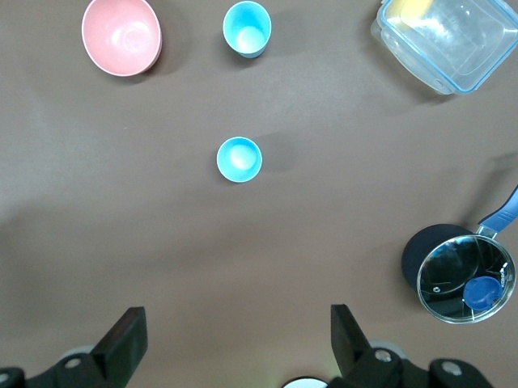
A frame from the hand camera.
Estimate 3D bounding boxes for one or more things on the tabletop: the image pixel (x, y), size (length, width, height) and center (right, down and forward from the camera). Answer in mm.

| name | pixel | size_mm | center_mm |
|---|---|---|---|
| blue cup | [239, 158] | [82, 80, 27] | [-36, -66, 599] |

